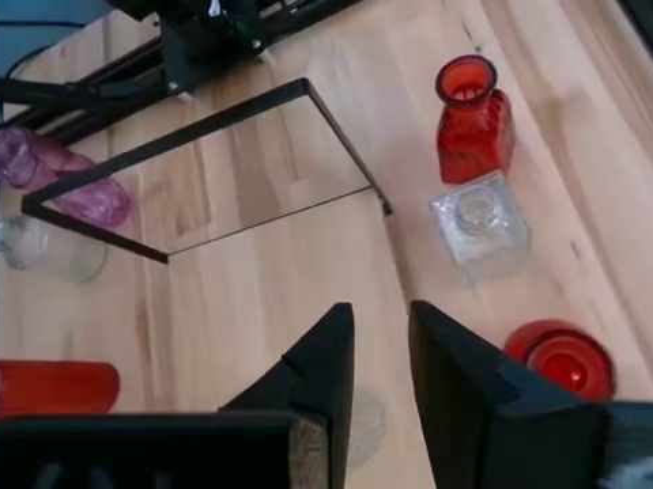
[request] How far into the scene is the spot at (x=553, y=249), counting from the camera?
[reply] 12.8 inches
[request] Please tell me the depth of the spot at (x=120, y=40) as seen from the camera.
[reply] 23.3 inches
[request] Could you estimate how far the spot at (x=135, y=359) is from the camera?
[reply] 17.3 inches
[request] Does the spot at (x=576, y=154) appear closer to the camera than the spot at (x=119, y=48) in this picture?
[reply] yes
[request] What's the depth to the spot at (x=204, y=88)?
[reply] 20.0 inches
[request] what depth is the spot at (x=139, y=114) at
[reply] 21.1 inches
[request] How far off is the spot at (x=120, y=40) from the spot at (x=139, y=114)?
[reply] 5.4 inches
